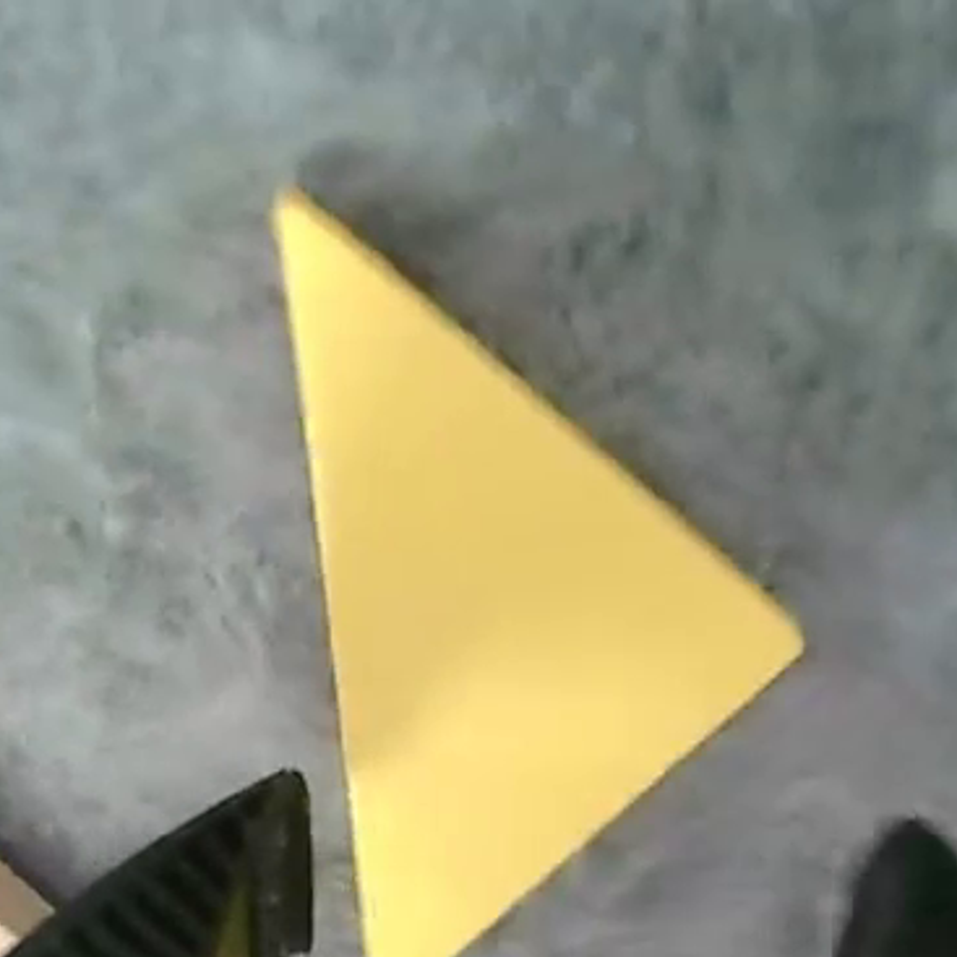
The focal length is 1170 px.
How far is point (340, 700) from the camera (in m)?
0.129
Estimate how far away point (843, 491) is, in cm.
12.4
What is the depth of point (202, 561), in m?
0.130
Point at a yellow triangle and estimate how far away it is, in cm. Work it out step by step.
Location: (504, 655)
Opposite edges: (326, 606), (727, 556)
Span in pixels = √((727 − 326)² + (606 − 556)²) = 404 px
Physical span ≈ 4.2 cm
Depth = focal length × physical span / span in pixels = 1170 × 4.2 / 404 = 12.2 cm
